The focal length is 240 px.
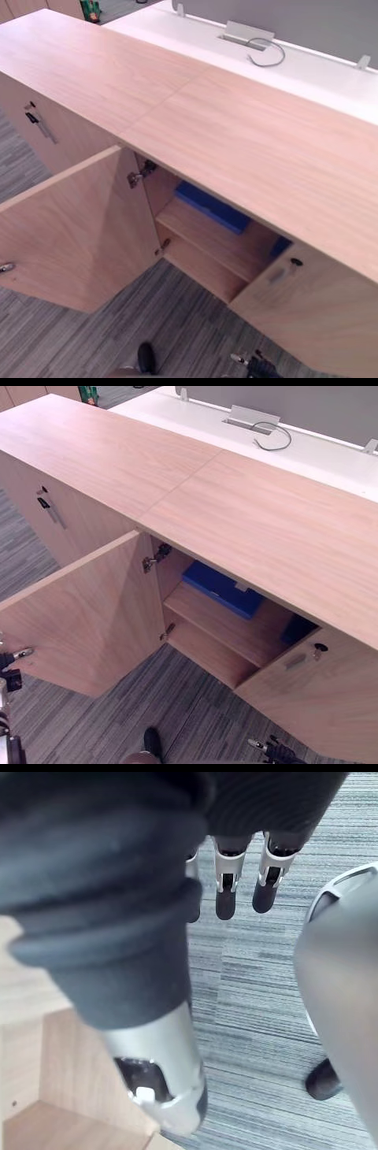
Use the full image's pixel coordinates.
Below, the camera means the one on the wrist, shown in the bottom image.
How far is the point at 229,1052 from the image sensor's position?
617 mm

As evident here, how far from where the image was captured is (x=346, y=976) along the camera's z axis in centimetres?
14.7

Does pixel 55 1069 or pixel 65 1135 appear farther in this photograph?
pixel 55 1069

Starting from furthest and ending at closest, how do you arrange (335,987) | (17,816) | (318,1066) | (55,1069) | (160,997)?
(55,1069), (318,1066), (335,987), (160,997), (17,816)

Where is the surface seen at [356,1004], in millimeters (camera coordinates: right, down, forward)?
(98, 26, 135)

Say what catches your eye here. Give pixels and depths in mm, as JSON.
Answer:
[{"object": "carpet", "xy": [266, 992], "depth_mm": 587}]

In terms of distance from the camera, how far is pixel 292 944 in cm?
56.7

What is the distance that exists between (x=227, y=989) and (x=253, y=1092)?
0.274 m

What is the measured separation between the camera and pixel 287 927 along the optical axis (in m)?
0.571

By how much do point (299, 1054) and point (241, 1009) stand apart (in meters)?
0.174

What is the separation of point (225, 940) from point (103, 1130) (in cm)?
57.8

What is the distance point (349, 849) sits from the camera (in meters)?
0.528

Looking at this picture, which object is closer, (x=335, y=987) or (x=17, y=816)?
(x=17, y=816)

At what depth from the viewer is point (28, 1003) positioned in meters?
0.253

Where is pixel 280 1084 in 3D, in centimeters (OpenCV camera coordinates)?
(23.0, 31.1, 57.9)

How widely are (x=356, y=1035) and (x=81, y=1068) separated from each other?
0.701 metres

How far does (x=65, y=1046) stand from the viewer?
675mm

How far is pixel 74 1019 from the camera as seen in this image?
0.663 metres
